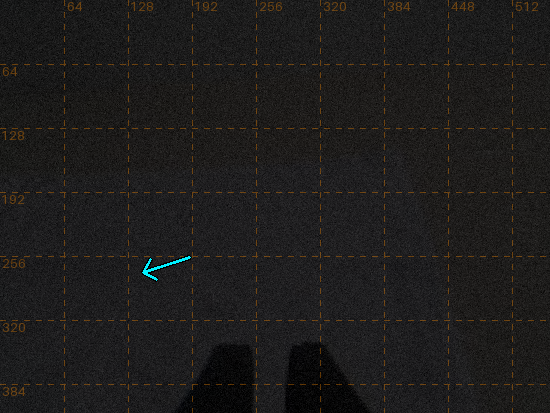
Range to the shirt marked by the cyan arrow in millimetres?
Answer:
437 mm
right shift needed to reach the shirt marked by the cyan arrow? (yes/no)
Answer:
no
